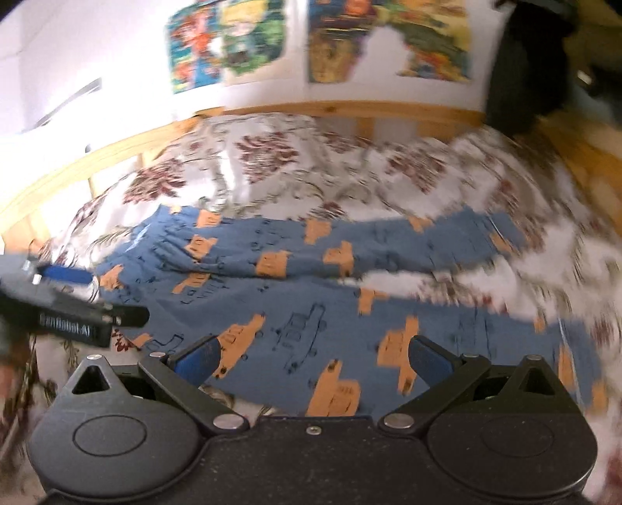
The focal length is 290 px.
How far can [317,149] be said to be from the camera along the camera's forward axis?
67.8cm

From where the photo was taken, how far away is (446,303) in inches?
12.12

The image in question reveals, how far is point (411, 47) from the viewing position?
0.660 m

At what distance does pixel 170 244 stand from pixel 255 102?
2.261 ft

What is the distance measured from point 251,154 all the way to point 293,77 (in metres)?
0.387

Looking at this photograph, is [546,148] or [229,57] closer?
[546,148]

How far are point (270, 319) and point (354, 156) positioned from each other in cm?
51.2

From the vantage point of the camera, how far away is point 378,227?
47.6cm

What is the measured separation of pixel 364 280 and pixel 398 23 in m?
0.814

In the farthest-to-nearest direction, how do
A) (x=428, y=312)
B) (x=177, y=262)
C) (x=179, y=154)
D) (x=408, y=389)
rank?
(x=179, y=154) → (x=177, y=262) → (x=428, y=312) → (x=408, y=389)

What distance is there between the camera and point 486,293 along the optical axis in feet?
0.993

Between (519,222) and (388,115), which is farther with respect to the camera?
(388,115)

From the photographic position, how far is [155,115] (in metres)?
0.964

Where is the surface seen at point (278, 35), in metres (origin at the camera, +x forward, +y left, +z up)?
(0.719, 0.117, 0.756)

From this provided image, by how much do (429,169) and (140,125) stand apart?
1.178 metres

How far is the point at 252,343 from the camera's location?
30.1 centimetres

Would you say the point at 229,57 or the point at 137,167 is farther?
the point at 229,57

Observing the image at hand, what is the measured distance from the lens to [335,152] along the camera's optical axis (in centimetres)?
71.8

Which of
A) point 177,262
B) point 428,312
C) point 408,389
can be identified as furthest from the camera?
point 177,262

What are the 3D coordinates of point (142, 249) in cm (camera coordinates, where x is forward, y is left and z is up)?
(40.9, 27.5, 3.0)

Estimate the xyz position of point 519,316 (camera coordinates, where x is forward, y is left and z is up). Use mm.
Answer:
(278, -241, -57)

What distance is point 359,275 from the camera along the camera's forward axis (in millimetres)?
391
